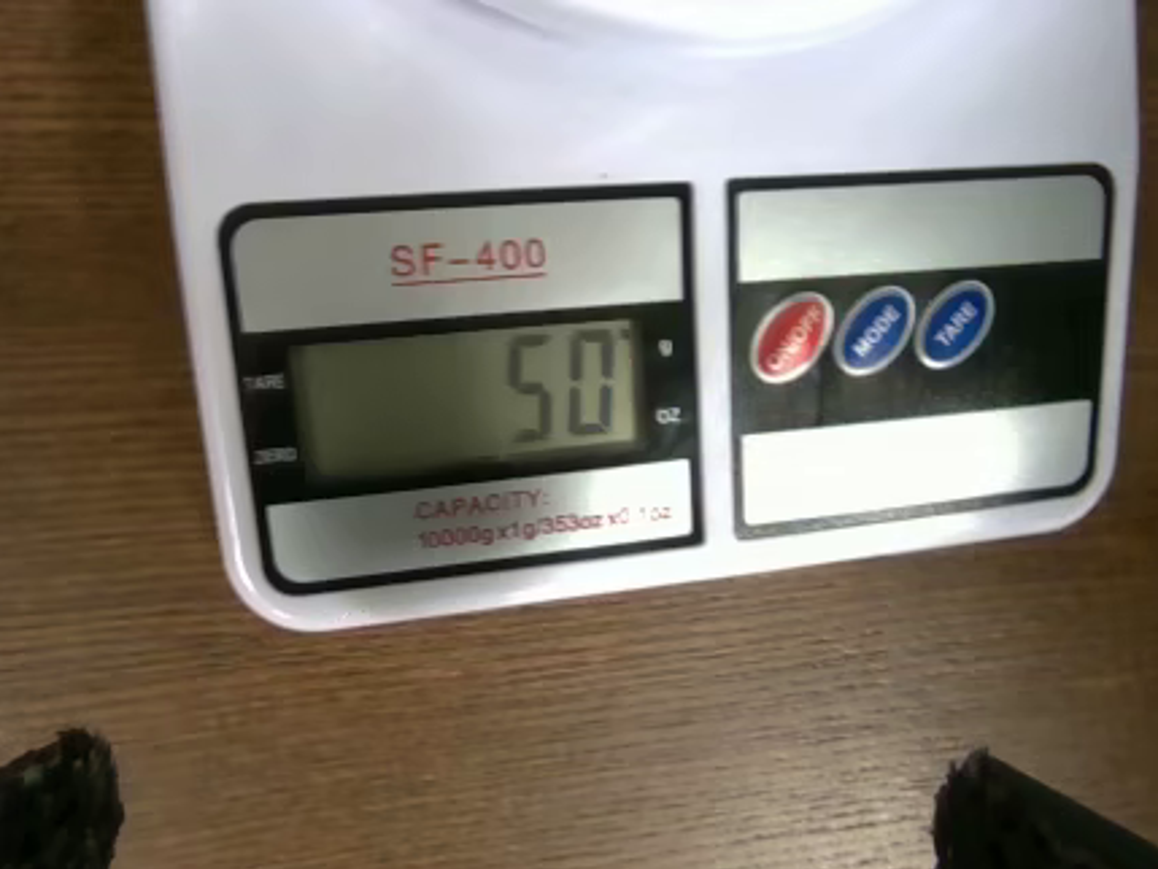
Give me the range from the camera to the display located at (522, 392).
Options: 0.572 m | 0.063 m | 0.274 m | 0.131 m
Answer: 0.131 m
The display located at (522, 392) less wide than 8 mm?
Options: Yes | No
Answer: No
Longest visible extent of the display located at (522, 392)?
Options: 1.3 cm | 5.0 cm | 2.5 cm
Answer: 5.0 cm
